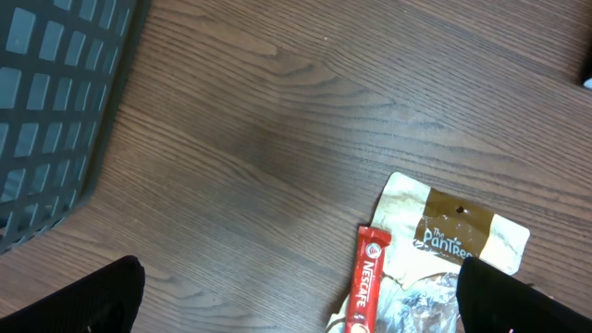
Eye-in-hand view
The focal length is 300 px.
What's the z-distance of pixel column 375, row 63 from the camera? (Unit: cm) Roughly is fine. 30 cm
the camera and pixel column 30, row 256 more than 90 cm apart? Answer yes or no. no
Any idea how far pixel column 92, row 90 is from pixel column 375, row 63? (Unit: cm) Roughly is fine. 27 cm
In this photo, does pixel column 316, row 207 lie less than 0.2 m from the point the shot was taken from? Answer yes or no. no
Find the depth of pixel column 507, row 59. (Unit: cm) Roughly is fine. 29 cm
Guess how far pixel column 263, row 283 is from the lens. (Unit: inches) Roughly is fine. 13 in
